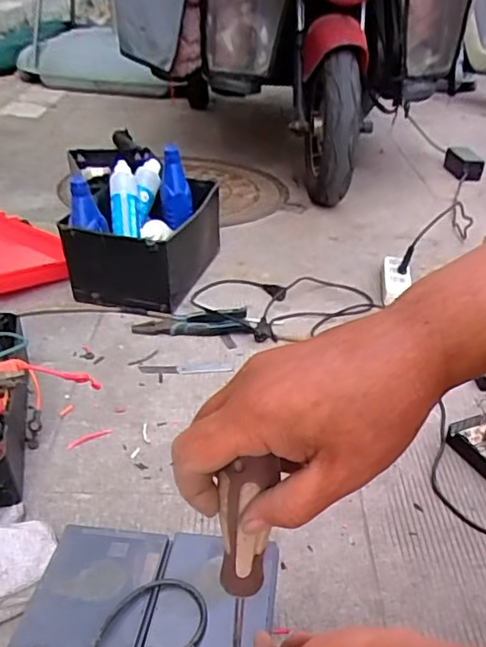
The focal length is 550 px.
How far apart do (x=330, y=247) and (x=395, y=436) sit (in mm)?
1100

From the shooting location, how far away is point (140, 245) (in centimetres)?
97.4

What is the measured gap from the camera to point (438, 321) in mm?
242

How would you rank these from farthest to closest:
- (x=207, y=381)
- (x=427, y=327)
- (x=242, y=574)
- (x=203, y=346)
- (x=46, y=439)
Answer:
1. (x=203, y=346)
2. (x=207, y=381)
3. (x=46, y=439)
4. (x=242, y=574)
5. (x=427, y=327)

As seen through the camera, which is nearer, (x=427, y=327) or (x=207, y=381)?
(x=427, y=327)

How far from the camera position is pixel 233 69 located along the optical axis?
1.509 metres

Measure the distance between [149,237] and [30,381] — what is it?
0.343 meters

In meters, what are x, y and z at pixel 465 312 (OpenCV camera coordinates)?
(0.096, -0.002, 0.240)

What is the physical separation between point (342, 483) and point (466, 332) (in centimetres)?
8.4

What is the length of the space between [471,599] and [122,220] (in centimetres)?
88.2

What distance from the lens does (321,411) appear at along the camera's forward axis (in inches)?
9.22

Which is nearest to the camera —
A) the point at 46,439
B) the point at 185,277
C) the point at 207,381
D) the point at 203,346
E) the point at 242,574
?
the point at 242,574

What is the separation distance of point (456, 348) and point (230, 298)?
2.880 feet

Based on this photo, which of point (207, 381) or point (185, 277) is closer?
point (207, 381)

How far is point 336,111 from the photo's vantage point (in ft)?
4.398

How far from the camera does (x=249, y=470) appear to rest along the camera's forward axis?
25.9 centimetres

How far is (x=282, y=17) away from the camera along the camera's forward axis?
4.664 ft

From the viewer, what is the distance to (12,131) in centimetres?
222.6

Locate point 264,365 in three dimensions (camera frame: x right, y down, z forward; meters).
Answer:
(0.011, 0.022, 0.256)

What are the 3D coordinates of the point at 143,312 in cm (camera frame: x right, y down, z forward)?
(-17.1, -0.1, 103.1)

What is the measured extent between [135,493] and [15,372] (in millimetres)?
207

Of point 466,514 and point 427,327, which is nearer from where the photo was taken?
point 427,327

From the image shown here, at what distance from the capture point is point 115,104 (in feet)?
8.329
